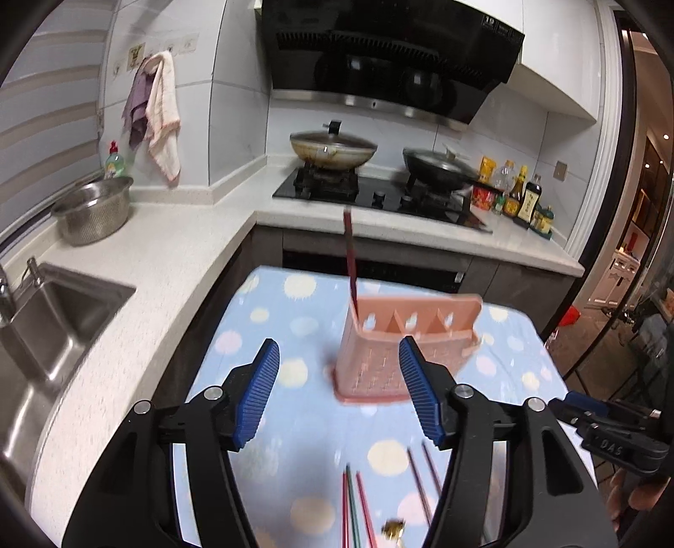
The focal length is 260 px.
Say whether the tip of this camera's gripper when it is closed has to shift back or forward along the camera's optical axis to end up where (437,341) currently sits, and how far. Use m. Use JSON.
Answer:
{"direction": "forward", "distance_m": 0.122}

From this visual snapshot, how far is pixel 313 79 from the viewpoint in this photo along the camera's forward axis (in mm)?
838

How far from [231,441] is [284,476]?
24.5 cm

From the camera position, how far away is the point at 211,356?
13.49 inches

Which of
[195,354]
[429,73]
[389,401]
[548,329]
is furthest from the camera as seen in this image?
[548,329]

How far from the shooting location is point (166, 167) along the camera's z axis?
57.0cm

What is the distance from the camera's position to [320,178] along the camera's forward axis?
2.926 ft

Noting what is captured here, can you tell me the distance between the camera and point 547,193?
3.232 feet

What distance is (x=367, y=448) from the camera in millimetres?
269

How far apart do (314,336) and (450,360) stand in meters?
0.216

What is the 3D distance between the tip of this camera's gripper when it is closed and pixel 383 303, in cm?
17.5

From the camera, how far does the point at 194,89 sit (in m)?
0.472

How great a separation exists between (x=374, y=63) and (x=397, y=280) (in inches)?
32.83

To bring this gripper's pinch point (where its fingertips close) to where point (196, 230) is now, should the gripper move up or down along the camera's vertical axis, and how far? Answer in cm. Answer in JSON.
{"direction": "up", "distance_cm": 13.3}

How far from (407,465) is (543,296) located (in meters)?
0.995

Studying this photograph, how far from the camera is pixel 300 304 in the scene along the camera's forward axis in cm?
46.6

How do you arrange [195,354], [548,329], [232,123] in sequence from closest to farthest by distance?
[195,354] < [232,123] < [548,329]

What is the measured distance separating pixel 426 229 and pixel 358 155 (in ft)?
1.080

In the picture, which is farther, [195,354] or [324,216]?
[324,216]

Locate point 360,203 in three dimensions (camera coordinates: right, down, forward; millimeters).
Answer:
(73, -221, 798)

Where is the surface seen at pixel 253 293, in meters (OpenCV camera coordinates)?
(-0.159, 0.038, 0.472)

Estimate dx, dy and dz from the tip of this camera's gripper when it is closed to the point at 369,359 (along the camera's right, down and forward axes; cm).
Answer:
(3.4, 5.7, 13.4)

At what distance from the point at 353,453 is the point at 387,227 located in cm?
56.0

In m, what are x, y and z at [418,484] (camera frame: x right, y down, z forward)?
(0.098, 0.258, 0.226)

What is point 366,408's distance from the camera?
31.9cm

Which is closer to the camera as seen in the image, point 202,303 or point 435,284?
point 202,303

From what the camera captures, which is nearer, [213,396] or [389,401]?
[213,396]
